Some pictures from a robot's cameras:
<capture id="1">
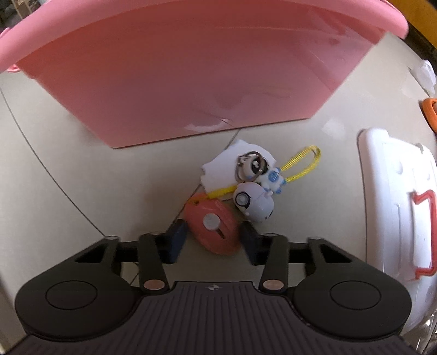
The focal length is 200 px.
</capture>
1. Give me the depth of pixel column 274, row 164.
19.9 centimeters
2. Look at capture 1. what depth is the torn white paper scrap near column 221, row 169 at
19.7 centimeters
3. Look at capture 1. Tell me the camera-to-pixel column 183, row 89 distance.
11.2 centimeters
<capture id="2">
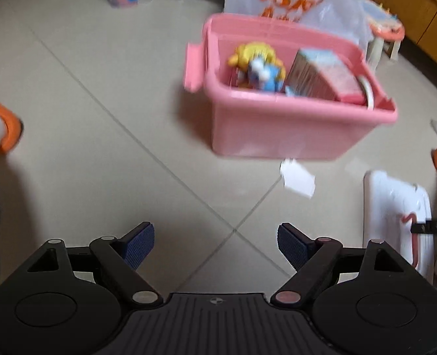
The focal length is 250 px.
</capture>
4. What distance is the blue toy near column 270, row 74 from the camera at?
25.8 centimeters
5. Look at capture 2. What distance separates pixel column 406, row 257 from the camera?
32.8 centimeters
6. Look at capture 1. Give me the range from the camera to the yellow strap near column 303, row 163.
20.4 centimeters
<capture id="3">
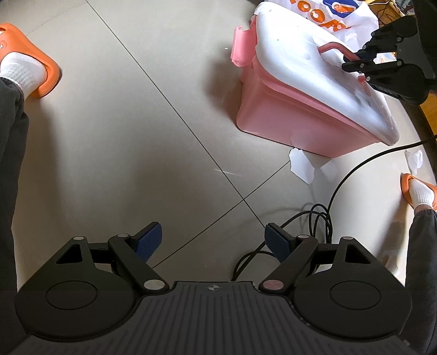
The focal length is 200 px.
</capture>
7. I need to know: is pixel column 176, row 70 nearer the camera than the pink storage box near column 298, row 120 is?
no
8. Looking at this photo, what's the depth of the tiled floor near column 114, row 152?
28.8 centimeters
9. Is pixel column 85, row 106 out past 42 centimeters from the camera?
no
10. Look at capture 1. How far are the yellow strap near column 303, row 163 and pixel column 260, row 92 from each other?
10.5 centimeters
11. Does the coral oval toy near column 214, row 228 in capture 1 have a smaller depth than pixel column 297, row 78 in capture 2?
yes
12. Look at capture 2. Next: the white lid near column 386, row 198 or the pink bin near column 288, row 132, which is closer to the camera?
the pink bin
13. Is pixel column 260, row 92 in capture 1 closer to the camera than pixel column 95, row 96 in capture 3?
yes
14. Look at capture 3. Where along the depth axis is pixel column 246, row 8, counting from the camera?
50.2 centimeters
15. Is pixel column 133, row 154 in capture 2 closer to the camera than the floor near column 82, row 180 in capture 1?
no
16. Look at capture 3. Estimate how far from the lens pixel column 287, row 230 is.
31.9 centimeters
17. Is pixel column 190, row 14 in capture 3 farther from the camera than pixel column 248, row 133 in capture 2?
yes
